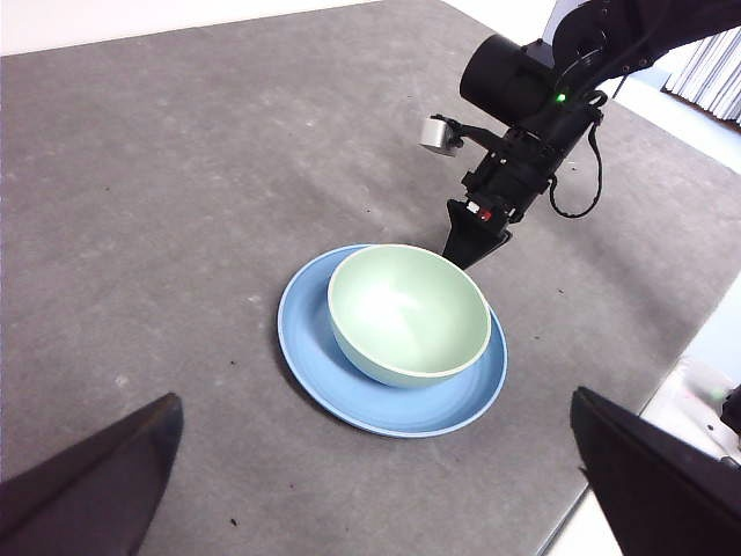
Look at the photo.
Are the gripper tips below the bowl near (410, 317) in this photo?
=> yes
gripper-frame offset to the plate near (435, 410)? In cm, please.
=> right 4.4; down 17.5; forward 25.2
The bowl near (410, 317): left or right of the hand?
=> right
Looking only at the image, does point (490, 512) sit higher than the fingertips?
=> no
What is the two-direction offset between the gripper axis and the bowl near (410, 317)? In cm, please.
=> right 2.7; down 13.1
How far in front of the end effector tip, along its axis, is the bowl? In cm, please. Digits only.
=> 33.4
